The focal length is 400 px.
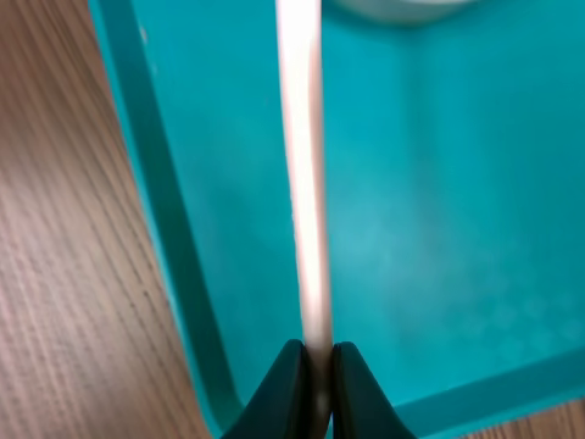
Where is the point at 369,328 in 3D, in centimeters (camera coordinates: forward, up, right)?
(19.5, -5.4, 3.9)

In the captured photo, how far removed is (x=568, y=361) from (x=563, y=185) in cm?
9.2

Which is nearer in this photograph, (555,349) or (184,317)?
(184,317)

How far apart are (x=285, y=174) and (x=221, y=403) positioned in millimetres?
111

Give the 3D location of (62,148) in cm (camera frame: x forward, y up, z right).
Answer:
(18.9, 3.3, -10.6)

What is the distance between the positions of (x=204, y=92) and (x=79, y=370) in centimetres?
14.4

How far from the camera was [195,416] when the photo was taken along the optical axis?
0.195m

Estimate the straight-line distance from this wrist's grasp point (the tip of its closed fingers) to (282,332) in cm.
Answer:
10.1

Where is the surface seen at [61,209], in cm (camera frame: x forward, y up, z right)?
(19.0, 0.5, -10.7)

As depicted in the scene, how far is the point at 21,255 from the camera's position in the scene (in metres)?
0.190

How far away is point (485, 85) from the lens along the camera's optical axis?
0.191 meters

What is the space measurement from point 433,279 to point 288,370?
139 mm

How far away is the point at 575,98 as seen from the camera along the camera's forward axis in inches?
7.59

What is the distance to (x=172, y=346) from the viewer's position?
7.66 inches

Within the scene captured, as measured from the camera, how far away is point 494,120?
0.192 metres

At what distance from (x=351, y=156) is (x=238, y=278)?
80mm

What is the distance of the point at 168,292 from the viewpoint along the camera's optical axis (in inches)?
6.96

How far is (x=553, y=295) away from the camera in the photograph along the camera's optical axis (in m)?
0.198

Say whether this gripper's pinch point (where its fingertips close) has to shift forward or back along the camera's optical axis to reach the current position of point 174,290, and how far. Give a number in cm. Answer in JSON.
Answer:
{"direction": "forward", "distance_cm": 8.2}

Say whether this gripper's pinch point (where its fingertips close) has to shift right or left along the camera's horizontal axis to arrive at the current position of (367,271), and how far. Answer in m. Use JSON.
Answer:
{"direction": "right", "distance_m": 0.031}

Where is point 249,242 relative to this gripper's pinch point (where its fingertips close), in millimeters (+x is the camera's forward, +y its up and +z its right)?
(96, 24, -26)

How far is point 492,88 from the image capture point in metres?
0.191

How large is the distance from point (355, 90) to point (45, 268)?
168 millimetres
